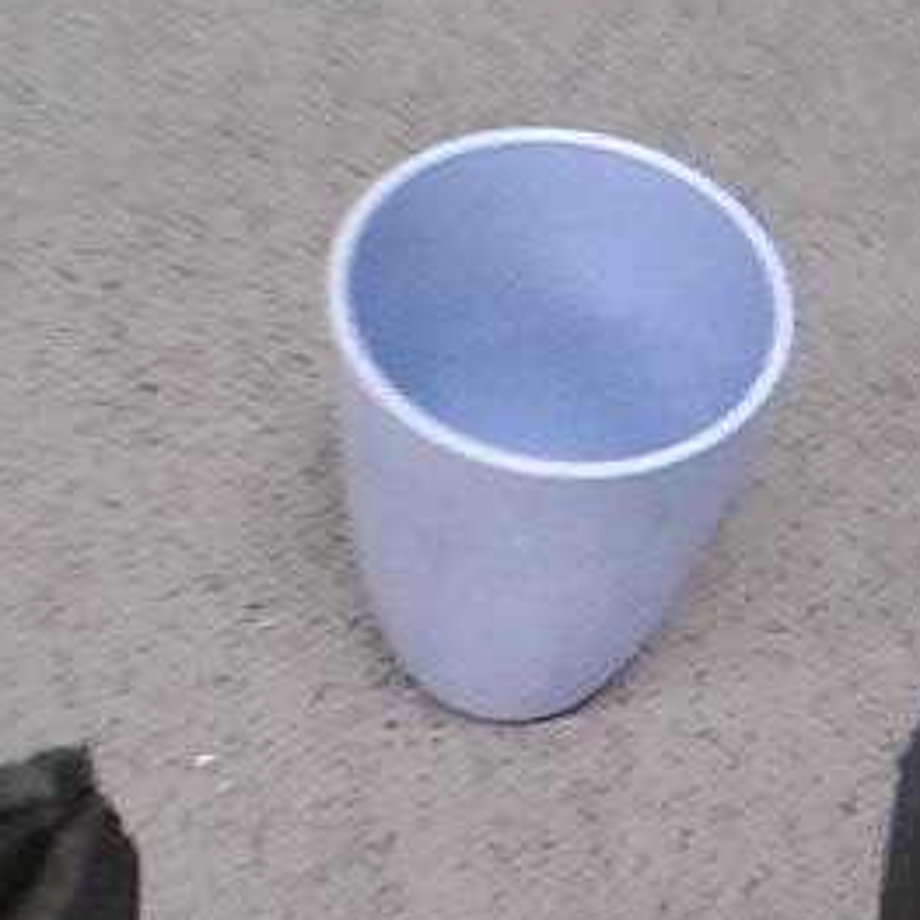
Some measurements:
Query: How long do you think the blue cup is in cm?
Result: 11.5
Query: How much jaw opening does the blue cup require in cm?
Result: 6.8
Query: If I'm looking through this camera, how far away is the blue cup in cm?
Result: 33.6
